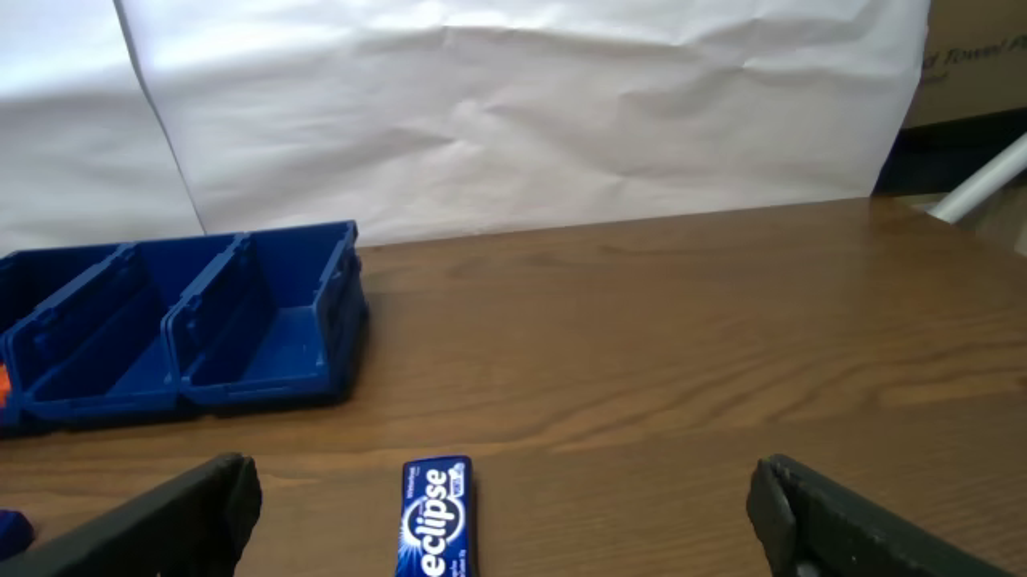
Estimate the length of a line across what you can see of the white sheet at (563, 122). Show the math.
True size ≈ 81.2 cm
Endpoints: (167, 122), (901, 122)
Size in pixels = 901 − 167 = 734 px
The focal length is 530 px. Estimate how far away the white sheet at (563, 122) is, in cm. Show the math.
Depth = focal length × true size / size in pixels = 530 × 81.2 / 734 = 58.6 cm
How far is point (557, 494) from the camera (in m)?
0.300
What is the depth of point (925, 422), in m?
0.330
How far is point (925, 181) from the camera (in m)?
0.782
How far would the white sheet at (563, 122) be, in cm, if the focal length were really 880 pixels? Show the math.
Depth = focal length × true size / size in pixels = 880 × 81.2 / 734 = 97.4 cm
